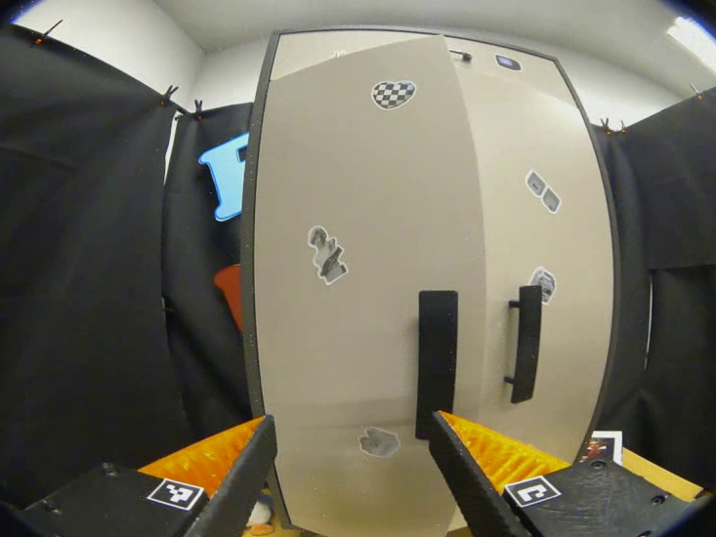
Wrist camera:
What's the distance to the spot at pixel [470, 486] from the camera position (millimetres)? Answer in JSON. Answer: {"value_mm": 79}
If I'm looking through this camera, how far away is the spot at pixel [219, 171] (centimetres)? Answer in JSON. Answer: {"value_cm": 92.7}
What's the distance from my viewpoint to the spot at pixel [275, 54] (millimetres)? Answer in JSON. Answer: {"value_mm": 363}
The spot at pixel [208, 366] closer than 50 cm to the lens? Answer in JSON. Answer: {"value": false}
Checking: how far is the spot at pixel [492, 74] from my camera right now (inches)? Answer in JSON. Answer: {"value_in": 14.4}
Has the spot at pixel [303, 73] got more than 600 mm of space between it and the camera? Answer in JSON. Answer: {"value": false}
